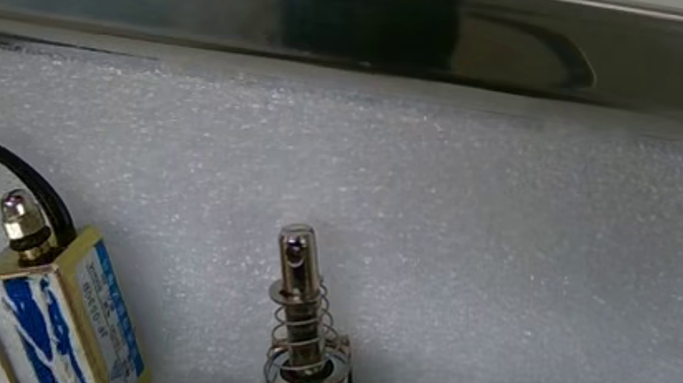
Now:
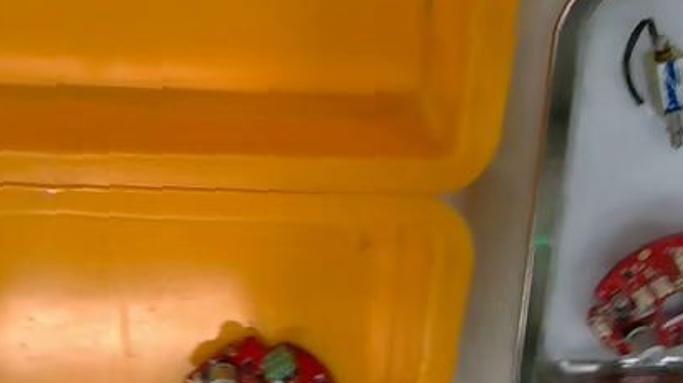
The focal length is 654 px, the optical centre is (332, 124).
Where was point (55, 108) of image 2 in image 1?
out of view
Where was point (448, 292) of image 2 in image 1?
out of view
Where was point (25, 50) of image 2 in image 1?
out of view
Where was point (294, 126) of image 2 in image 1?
out of view
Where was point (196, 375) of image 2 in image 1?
out of view
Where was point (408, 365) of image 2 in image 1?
out of view
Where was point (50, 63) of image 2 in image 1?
out of view
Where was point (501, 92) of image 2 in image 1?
out of view
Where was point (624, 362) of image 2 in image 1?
out of view
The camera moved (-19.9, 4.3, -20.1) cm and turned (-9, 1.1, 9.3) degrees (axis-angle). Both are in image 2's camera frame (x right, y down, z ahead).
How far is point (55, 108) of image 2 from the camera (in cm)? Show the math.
In image 1: out of view, so can't triangulate
Estimated depth ~ 29.9 cm
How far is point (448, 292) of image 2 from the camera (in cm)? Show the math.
In image 1: out of view, so can't triangulate
Estimated depth ~ 28.2 cm
